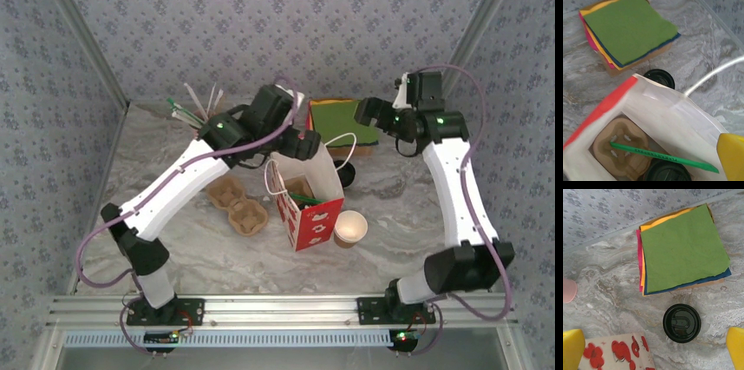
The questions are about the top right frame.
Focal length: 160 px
what's the forward distance to the slim green stick located at (664, 156) from the fingertips along the gripper's axis
I need it in cm. Number only.
13.7

TCP to the takeout coffee located at (666, 173), side/vertical/depth components? I need it in cm. Number only. Use signs: + is right and down and forward.
+5.6, +19.3, +11.7

Say whether the arm needs to shift left or right to align with the slim green stick located at (664, 156).
right

Does the brown pulp insert located at (621, 161) lie on the left-hand or right-hand side of the gripper?
left

Looking down the gripper's axis, how far ahead of the tips is the brown pulp insert located at (621, 161)? I need it in cm. Number only.
18.4

Give the vertical distance between the gripper's pointing direction and the brown pulp insert located at (621, 161) in the hand-mounted camera view. I need it in cm. Number only. Positive means down.
+24.8

Relative to the claw's center line in the wrist camera, how far up or down is the slim green stick located at (664, 156)? I need it in cm. Number only. Count down as positive.
+17.6

